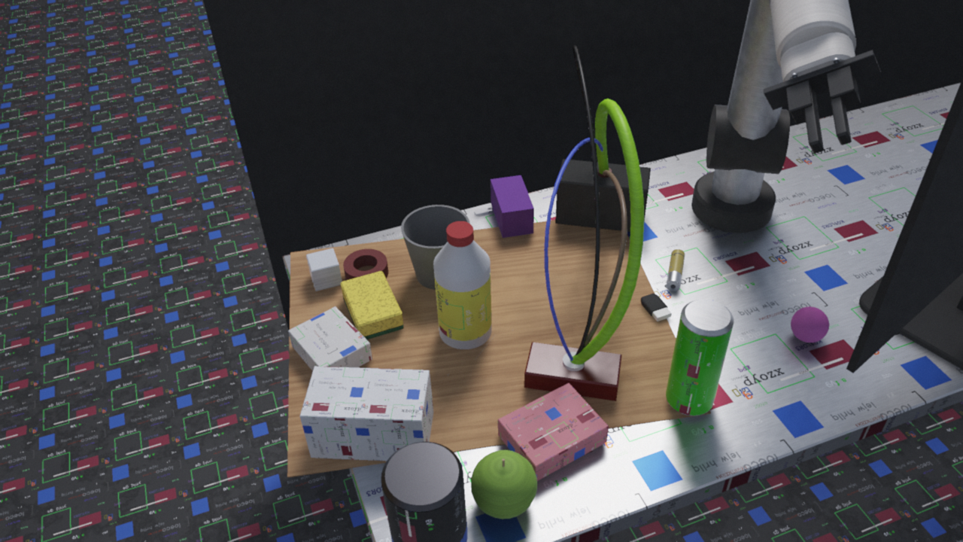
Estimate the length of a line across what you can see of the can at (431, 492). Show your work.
Real span ≈ 7.0 cm
Edges: (384, 495), (464, 490)
Span in the image = √((464 − 384)² + (495 − 490)²) = 80 px
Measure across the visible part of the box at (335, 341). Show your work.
Real span ≈ 7.1 cm
Edges: (303, 358), (357, 331)
Span in the image = √((357 − 303)² + (358 − 331)²) = 60 px
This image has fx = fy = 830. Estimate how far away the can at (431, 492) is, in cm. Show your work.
Distance = focal length × real span / span in the image = 830 × 7.0 / 80 = 72.6 cm
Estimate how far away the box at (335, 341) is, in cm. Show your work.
Distance = focal length × real span / span in the image = 830 × 7.1 / 60 = 98.2 cm
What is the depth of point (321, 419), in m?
0.838
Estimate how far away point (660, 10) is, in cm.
145.3
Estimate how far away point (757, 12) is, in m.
0.949
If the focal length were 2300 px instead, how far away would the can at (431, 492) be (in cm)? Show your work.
Distance = focal length × real span / span in the image = 2300 × 7.0 / 80 = 201.2 cm
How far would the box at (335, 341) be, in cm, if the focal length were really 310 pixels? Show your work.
Distance = focal length × real span / span in the image = 310 × 7.1 / 60 = 36.7 cm
